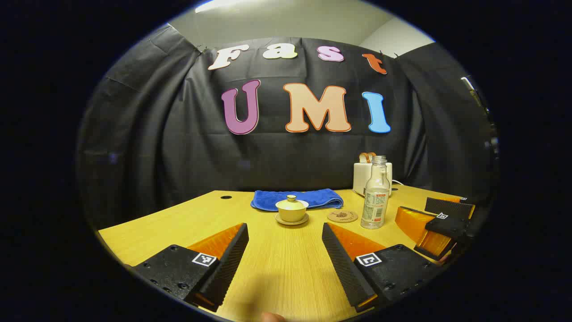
What is the distance between the camera and the point at (319, 97)? Answer in centimeters. 67.4
What is the distance between the camera and the cream lidded teacup at pixel (292, 209)? Answer in centimeters. 31.8
What is the distance between the camera and the round cork coaster at pixel (342, 216)? Answer in centimeters. 36.6
What is the distance between the camera and the point at (243, 68)? Answer in centimeters. 67.7
What is the distance between the camera and the white toaster at pixel (363, 176)? Answer in centimeters. 55.1
What is the distance between the camera and the wooden table at pixel (277, 264)? Answer in centimeters. 18.1
How far is the point at (352, 204) from where the picture was taken? Answer in centimeters. 46.9
